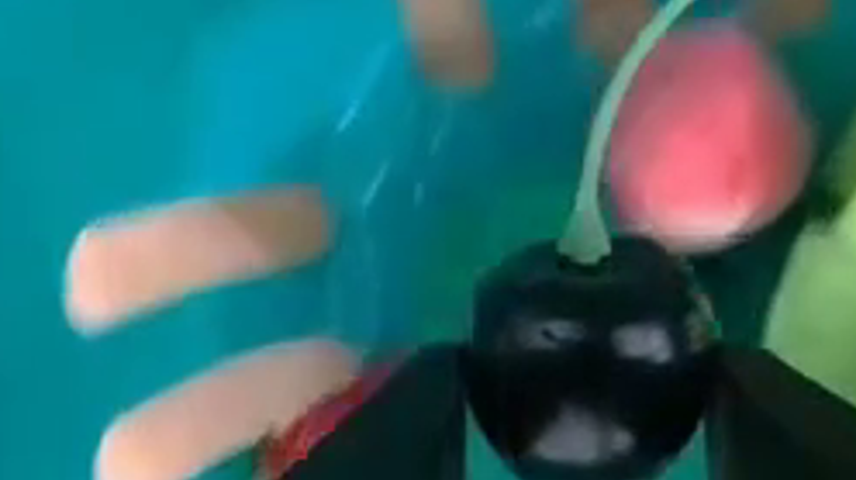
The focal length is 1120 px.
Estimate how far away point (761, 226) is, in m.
0.159
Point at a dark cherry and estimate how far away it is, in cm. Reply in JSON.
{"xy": [591, 357], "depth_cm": 9.9}
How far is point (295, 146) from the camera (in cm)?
17.9
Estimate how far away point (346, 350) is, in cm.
18.7
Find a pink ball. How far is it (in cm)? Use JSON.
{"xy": [705, 174], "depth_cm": 14.7}
